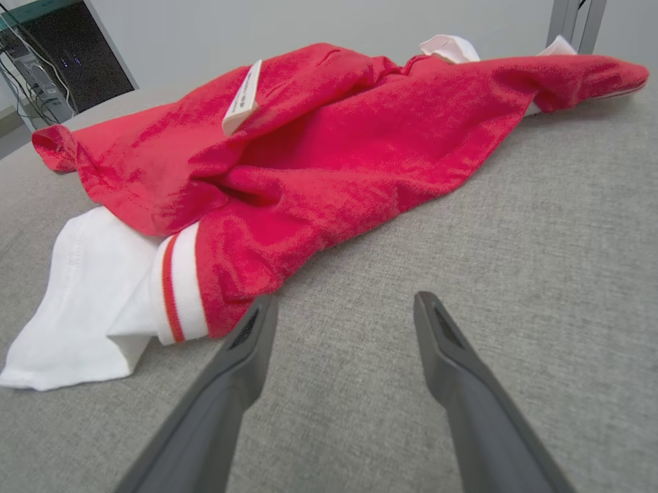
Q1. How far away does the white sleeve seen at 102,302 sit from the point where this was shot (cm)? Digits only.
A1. 16.1

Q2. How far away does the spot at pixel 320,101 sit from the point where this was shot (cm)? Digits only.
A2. 16.8

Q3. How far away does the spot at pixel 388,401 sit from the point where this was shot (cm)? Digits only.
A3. 10.3

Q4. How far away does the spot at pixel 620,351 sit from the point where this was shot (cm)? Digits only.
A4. 9.6

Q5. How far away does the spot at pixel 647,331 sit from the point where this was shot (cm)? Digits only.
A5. 9.8

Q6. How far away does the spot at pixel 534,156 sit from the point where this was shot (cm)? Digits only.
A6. 17.0

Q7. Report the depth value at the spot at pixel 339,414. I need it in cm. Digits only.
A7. 10.5

